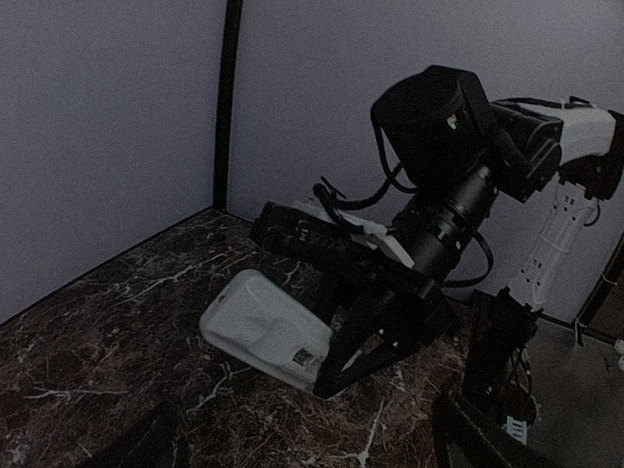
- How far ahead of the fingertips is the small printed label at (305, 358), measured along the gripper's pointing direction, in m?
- 0.088 metres
